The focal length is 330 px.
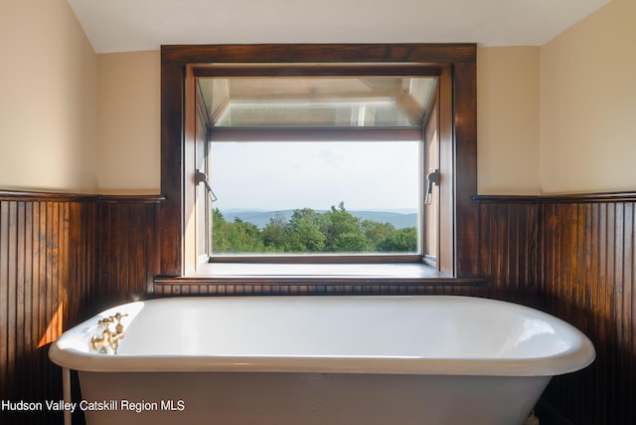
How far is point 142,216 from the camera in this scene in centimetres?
158

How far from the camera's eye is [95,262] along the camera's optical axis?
1565mm

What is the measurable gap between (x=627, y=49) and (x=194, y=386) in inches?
73.0

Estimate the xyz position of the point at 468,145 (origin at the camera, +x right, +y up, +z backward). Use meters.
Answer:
(0.73, 0.32, -1.60)

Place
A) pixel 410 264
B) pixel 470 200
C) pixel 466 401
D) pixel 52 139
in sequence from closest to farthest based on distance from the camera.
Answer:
pixel 466 401 < pixel 52 139 < pixel 470 200 < pixel 410 264

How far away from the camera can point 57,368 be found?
1.33 meters

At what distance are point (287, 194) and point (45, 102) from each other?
3.90 feet

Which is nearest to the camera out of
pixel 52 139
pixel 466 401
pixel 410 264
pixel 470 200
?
pixel 466 401

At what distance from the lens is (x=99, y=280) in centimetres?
157

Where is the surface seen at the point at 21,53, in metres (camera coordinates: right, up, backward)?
(-1.07, 0.58, -1.18)

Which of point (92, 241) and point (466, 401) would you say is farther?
point (92, 241)

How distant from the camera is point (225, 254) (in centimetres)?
201

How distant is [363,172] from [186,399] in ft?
4.84

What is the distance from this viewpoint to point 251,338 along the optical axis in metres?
1.48

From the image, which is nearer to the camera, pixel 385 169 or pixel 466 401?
pixel 466 401

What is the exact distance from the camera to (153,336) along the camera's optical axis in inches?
55.3

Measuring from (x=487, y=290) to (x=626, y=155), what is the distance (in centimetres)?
77

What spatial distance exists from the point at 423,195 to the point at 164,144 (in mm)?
1464

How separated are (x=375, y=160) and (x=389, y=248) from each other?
0.54 m

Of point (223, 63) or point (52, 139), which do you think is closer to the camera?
point (52, 139)

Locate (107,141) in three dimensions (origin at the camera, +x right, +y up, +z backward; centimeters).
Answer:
(-104, 35, -161)

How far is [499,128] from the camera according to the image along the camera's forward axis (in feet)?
5.26

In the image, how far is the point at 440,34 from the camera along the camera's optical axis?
154cm
